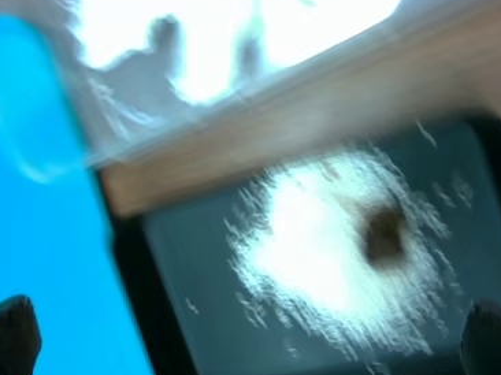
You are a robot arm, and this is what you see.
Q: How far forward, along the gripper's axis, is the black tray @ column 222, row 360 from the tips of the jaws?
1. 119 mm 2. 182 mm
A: 2
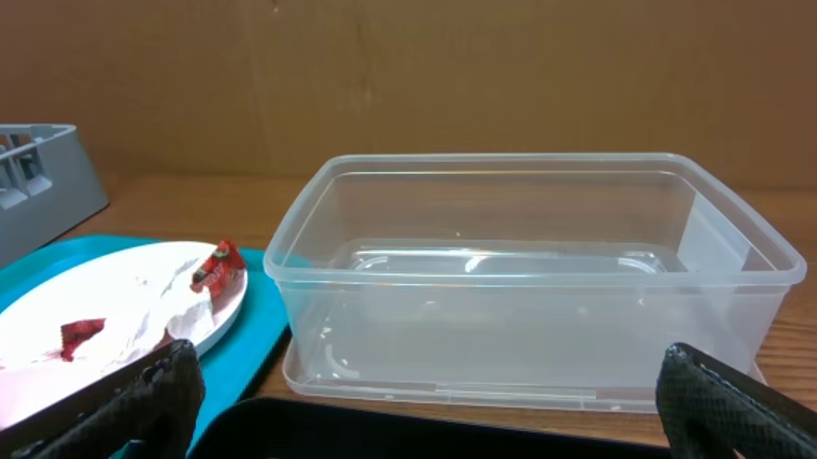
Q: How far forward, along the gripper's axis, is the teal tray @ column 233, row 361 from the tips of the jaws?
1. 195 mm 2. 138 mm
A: 1
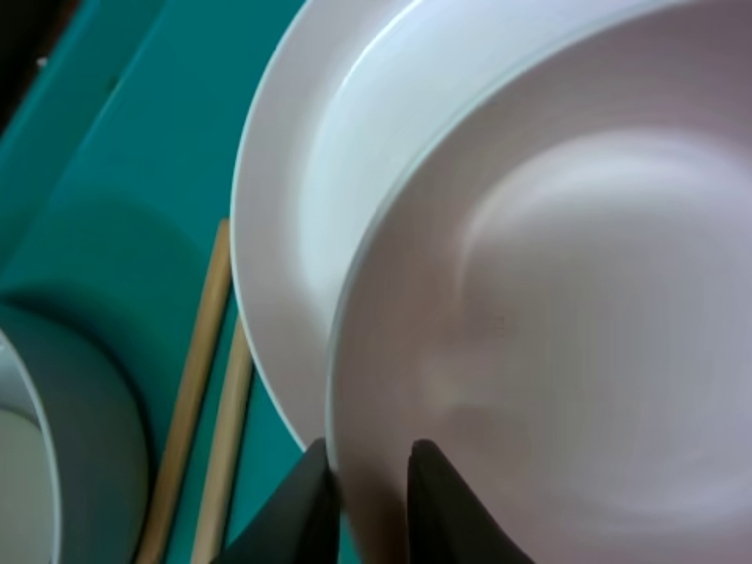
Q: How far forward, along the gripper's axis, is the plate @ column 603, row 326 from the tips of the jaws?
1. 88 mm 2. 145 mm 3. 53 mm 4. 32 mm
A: 4
